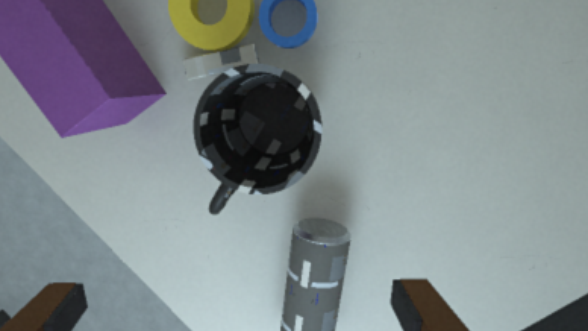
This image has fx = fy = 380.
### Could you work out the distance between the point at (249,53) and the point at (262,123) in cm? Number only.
6

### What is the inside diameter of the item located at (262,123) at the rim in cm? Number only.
8

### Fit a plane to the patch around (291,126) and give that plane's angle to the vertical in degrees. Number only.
90

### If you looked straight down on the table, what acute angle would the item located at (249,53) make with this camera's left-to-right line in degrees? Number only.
10

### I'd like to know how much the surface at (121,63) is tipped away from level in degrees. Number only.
90

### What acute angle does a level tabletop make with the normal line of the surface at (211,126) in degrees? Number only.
2

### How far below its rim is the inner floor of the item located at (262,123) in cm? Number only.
9

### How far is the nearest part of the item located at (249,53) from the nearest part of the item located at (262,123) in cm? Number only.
1

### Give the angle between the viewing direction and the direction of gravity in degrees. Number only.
13

